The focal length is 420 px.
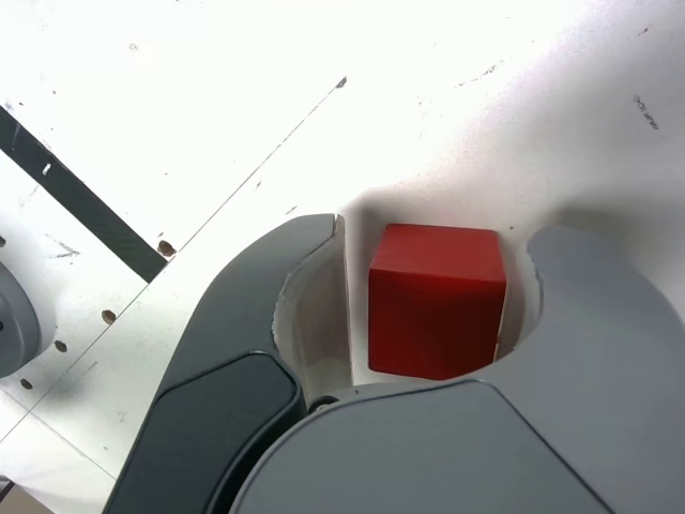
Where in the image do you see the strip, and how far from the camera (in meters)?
(76, 192), 0.193 meters

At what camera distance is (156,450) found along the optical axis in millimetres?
63

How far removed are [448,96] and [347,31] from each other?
40 millimetres

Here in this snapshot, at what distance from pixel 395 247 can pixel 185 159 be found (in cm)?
9.5

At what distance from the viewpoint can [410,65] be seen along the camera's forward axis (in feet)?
0.445

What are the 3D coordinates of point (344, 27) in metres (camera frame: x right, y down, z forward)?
(0.002, -0.075, 0.135)

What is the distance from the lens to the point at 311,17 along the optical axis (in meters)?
0.136

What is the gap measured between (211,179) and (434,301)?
0.104 metres

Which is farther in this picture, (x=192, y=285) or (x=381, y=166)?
(x=192, y=285)

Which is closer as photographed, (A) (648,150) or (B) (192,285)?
(A) (648,150)

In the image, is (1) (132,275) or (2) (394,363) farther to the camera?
(1) (132,275)

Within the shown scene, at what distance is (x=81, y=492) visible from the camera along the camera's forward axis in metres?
0.324

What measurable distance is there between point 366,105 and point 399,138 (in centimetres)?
1.6

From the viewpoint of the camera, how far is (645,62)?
12.0cm

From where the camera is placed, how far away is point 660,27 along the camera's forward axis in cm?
11.6

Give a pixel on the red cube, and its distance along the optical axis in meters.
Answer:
(437, 304), 0.125 meters

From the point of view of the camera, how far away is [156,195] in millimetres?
182

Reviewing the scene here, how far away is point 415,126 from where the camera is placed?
0.471 ft

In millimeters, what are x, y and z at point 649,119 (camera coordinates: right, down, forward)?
(95, -42, 126)
